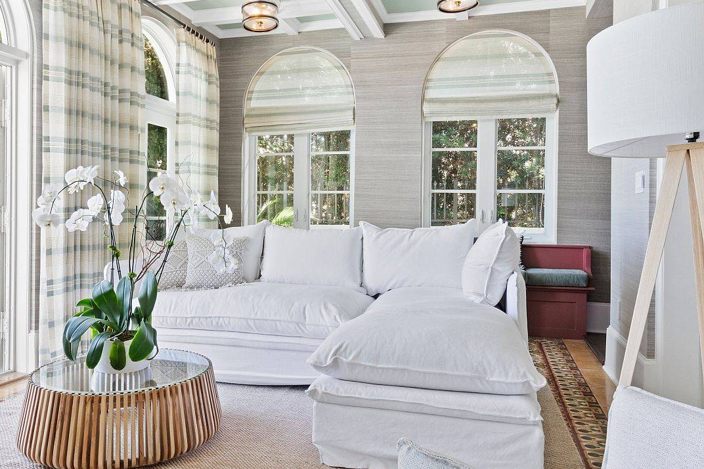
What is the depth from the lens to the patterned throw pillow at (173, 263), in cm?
362.3
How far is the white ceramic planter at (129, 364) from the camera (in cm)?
217.2
